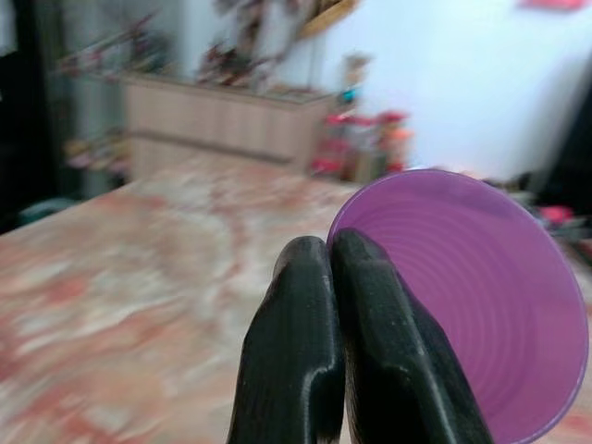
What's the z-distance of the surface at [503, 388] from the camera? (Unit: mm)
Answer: 106mm.
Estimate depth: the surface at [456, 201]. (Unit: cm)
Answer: 12.7cm.
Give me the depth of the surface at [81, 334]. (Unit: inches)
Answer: 14.1in.
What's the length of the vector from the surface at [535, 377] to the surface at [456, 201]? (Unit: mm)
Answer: 57mm.
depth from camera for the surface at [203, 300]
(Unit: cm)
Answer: 43.6cm.
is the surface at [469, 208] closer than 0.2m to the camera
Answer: Yep.
